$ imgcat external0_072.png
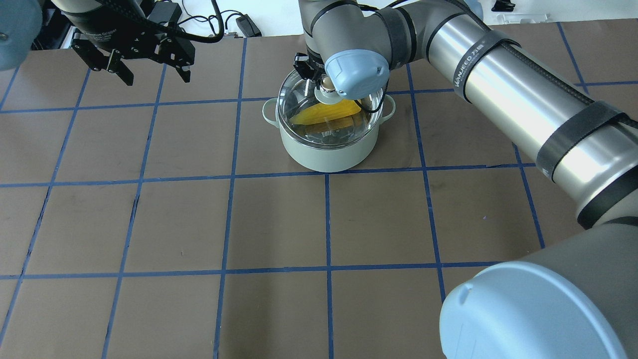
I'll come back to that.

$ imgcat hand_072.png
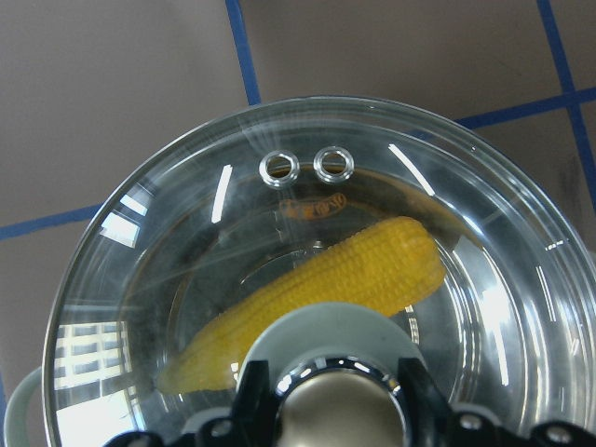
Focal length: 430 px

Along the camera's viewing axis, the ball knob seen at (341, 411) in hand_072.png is 12.9 centimeters out.
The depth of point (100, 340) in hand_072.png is 19.7 centimeters.
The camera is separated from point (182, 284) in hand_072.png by 24.0 centimeters.
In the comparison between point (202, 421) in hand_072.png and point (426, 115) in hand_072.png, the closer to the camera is point (202, 421) in hand_072.png.
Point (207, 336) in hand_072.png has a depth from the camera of 24.3 centimeters.
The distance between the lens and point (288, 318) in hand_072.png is 15.8 centimeters.
